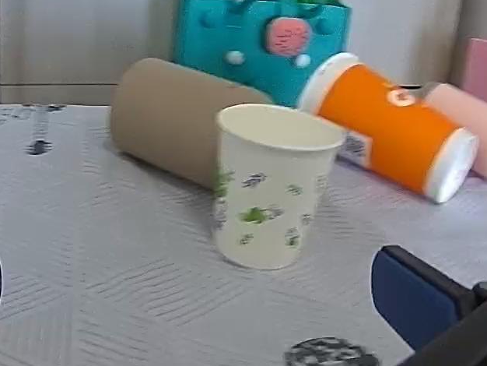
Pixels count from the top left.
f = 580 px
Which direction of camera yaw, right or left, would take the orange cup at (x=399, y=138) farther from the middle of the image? left
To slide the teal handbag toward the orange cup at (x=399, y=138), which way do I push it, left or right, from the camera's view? right
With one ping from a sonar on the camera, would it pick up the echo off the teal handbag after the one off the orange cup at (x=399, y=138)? yes
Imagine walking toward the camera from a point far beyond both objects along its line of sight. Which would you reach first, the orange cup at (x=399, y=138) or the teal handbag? the teal handbag
